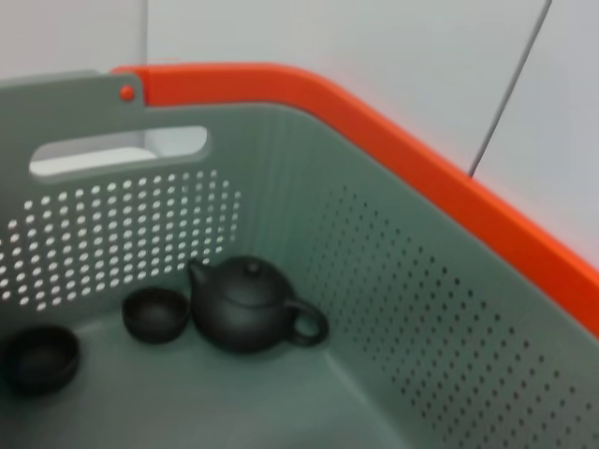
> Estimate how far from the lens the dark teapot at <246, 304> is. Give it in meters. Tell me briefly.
0.42m or so.
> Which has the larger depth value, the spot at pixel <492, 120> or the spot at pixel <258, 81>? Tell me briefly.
I'd go with the spot at pixel <258, 81>.
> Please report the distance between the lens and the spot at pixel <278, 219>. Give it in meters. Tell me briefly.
Somewhere near 0.44m.
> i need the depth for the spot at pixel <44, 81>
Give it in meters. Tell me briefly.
Close to 0.30m.
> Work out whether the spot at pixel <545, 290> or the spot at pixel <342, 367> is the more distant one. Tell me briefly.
the spot at pixel <342, 367>
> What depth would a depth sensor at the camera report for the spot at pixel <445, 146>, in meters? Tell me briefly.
The camera is 0.33m from the spot at pixel <445, 146>.
